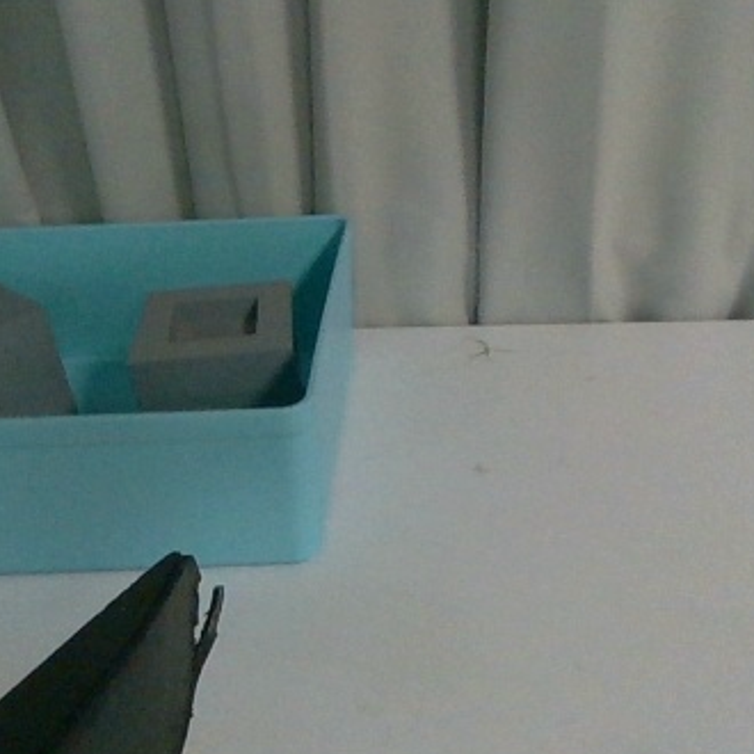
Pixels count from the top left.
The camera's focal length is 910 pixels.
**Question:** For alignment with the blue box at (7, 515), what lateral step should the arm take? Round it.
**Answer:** left: 9 in

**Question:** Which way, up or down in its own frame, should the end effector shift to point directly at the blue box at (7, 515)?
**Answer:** down

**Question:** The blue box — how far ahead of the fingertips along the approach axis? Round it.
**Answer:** approximately 11 in

